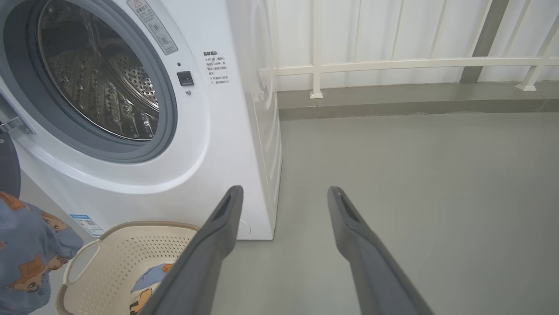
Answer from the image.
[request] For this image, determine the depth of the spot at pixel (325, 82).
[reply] 133.9 centimetres.
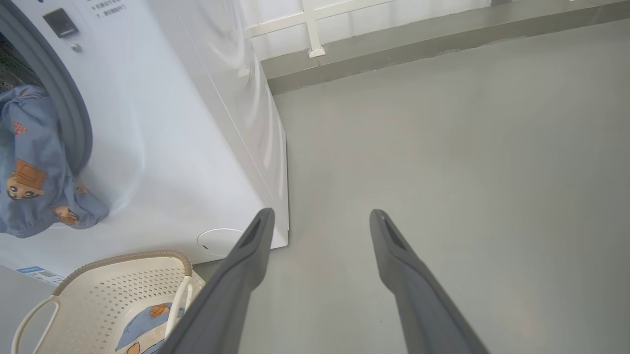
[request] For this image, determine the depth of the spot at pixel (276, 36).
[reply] 109.9 centimetres.
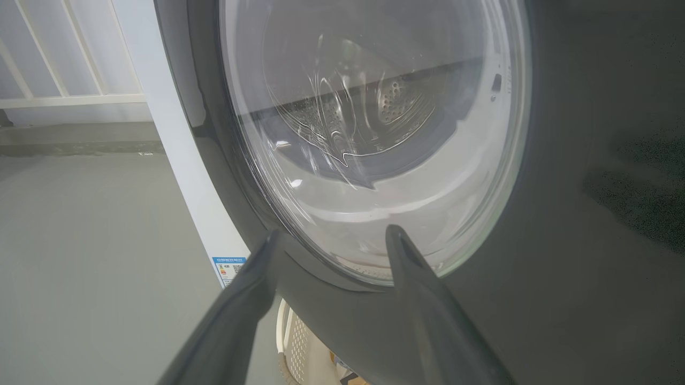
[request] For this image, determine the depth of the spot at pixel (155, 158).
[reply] 120.7 centimetres.
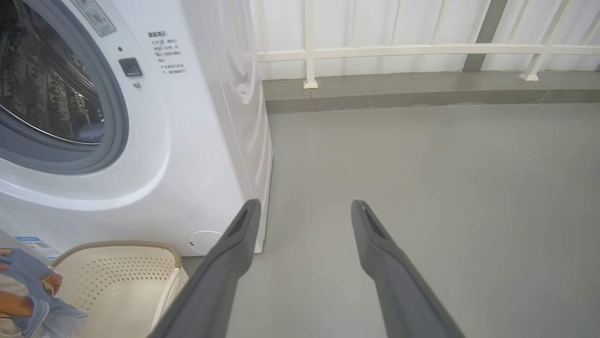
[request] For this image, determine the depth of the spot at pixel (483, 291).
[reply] 50.3 centimetres.
